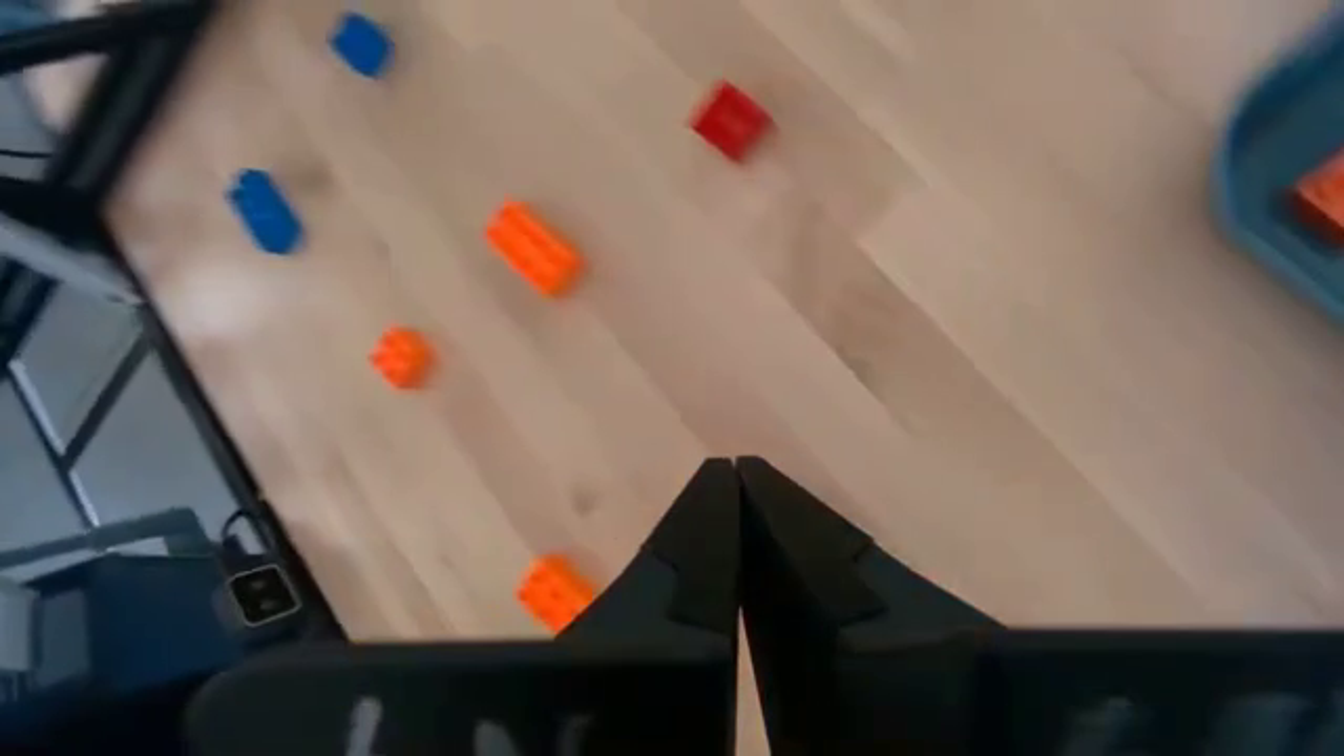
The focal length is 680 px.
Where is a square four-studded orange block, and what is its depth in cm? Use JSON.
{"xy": [404, 355], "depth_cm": 47.5}
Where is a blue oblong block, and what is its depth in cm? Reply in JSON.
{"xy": [255, 196], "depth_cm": 53.5}
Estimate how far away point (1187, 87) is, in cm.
30.7
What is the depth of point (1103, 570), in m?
0.32
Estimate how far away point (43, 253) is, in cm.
60.0
